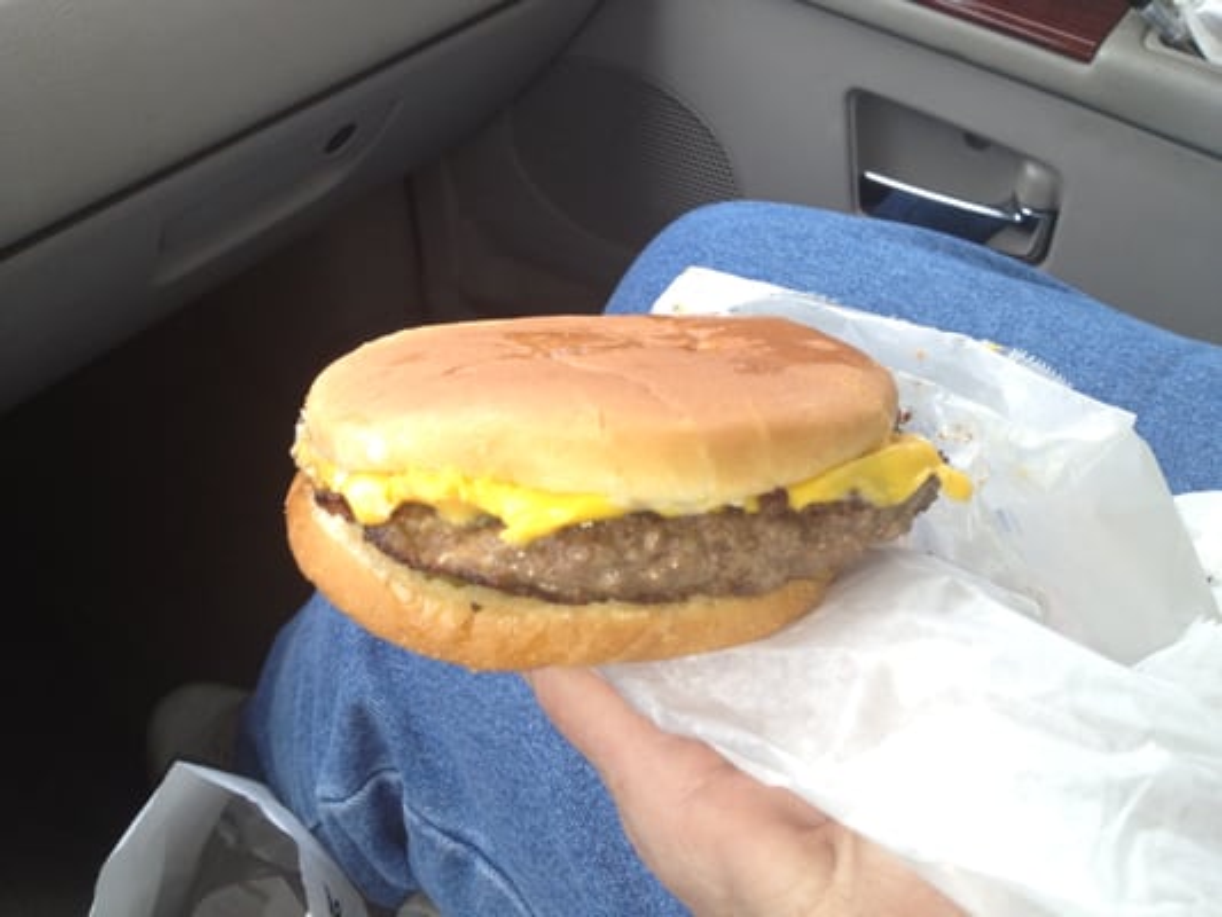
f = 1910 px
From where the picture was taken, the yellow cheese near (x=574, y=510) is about 33.2 centimetres away.
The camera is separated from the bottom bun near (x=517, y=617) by 35.1 centimetres.
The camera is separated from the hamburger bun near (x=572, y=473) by 32.9 centimetres.
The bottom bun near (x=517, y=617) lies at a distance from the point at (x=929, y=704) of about 7.7 centimetres.
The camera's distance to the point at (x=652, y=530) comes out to 34.9 centimetres.
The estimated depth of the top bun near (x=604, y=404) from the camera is 33.5 centimetres.
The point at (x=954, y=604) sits 36.7 centimetres from the camera.
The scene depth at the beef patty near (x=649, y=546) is 34.8 centimetres.
